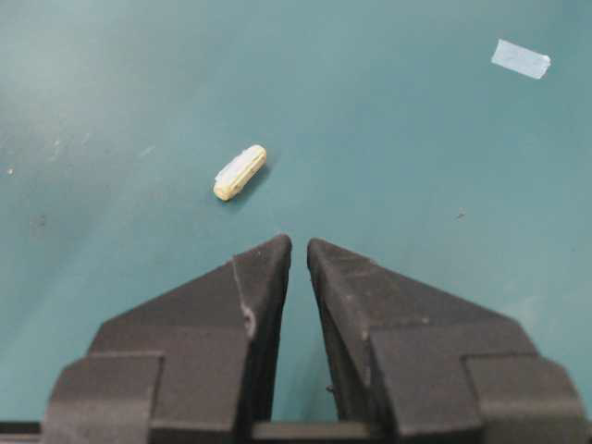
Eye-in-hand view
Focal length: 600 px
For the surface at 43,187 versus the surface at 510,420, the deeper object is the surface at 43,187.
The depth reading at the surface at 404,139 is 23.3cm.
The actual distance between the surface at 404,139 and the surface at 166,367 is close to 18.0cm.
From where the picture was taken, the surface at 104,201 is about 19.9cm away.
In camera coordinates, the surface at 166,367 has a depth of 7.1cm.
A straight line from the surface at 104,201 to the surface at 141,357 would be 13.6cm long.
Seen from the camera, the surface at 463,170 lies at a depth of 22.9cm.
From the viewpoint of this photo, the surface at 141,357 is 7.3cm away.
